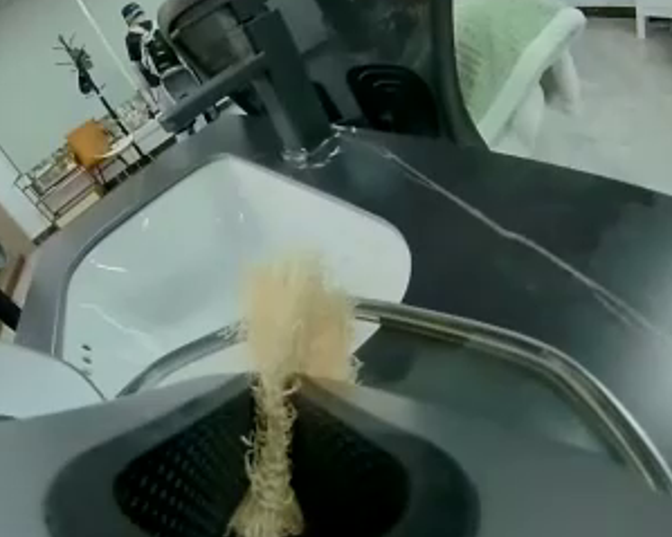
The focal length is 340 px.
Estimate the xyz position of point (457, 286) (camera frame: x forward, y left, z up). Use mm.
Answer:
(186, -66, -11)

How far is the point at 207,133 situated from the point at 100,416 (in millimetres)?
660

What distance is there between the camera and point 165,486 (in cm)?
7.1

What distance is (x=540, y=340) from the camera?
0.492 ft

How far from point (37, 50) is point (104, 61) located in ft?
2.467

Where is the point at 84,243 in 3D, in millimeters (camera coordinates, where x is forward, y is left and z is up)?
(465, 411, 28)

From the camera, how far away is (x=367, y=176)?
286 mm

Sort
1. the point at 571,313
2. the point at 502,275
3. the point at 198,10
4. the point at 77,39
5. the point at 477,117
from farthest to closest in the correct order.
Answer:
the point at 77,39, the point at 477,117, the point at 198,10, the point at 502,275, the point at 571,313

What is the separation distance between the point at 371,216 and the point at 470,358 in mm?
129

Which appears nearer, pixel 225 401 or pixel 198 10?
pixel 225 401

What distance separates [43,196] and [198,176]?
3584 millimetres

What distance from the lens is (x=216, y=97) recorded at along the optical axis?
0.256m

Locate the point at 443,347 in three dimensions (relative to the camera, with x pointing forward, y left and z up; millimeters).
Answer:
(164, -52, -38)

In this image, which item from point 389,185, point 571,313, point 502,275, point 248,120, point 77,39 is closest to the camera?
point 571,313

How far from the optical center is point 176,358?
0.209 metres

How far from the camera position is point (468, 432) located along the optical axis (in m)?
0.082

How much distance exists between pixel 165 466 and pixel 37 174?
13.283 feet

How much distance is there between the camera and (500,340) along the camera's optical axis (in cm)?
14.9

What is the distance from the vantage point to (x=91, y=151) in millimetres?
2714

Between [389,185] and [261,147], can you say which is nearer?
[389,185]

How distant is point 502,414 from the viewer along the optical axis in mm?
134

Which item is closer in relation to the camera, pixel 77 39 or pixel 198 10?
pixel 198 10

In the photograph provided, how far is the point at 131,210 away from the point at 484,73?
72.2 cm
